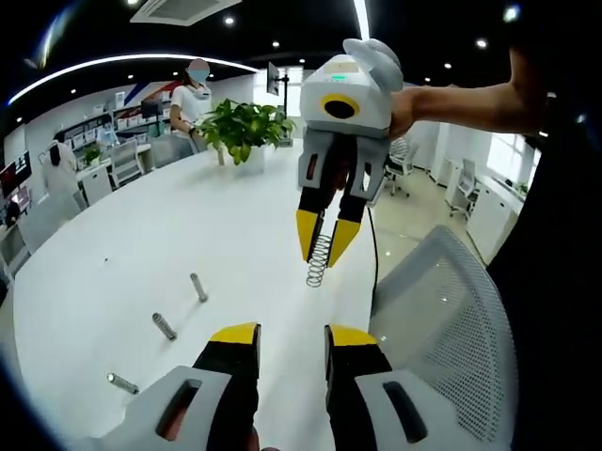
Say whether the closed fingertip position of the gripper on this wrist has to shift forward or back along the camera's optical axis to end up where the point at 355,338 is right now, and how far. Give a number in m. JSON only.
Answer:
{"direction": "back", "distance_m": 0.030}

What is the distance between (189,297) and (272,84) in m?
2.175

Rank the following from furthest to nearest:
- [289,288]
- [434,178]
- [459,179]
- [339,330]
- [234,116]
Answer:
[434,178]
[459,179]
[234,116]
[289,288]
[339,330]

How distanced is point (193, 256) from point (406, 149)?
3016 millimetres

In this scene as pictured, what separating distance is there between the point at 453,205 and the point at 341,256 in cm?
339.2

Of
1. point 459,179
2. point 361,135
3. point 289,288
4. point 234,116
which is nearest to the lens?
point 361,135

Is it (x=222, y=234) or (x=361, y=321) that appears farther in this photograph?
(x=222, y=234)

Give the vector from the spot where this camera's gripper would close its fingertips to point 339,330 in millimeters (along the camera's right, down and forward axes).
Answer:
(19, -7, -20)

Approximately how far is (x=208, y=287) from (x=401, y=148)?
3.032 metres

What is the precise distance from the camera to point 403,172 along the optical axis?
2.457 meters

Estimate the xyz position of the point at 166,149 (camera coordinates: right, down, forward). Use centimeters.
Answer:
(-179.0, -116.2, 213.5)

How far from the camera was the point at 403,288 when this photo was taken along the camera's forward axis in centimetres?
28.0

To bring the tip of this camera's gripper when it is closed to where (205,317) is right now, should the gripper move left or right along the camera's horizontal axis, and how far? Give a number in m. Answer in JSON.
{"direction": "left", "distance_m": 0.143}

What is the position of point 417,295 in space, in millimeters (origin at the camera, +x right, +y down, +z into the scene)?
(181, 93, 250)

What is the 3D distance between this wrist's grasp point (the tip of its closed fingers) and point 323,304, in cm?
19.4

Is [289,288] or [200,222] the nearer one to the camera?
[289,288]

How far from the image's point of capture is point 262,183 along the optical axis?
0.711 metres

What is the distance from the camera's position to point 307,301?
304 mm

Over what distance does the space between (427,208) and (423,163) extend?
2.743m

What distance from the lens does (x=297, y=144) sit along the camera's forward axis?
151.1 centimetres

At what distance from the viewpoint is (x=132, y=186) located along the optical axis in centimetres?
72.9

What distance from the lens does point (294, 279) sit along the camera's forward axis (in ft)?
1.119

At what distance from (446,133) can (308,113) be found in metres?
4.889

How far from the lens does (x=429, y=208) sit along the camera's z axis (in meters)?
2.614

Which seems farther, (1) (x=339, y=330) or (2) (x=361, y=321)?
(2) (x=361, y=321)

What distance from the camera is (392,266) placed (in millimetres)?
1562

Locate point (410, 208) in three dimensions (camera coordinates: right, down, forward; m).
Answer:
(1.665, -0.382, 2.561)
